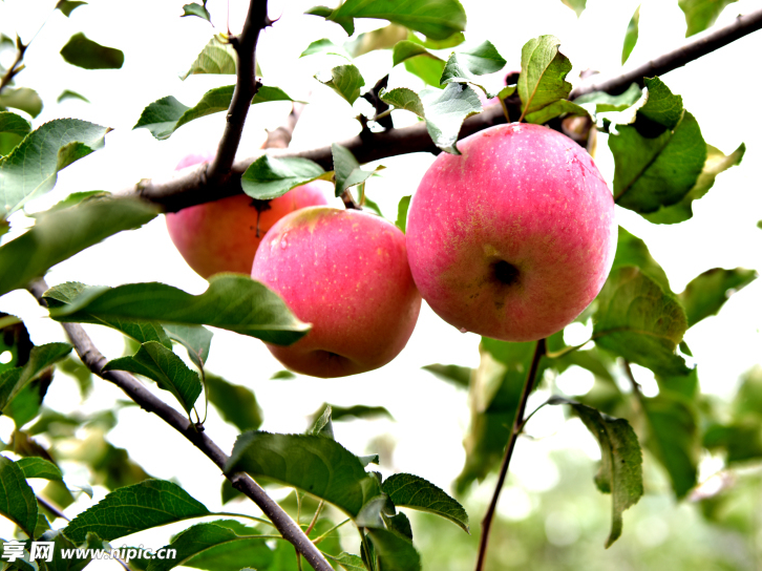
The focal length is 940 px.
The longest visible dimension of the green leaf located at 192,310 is 7.8 centimetres.
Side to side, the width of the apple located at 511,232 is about 8.2 centimetres.
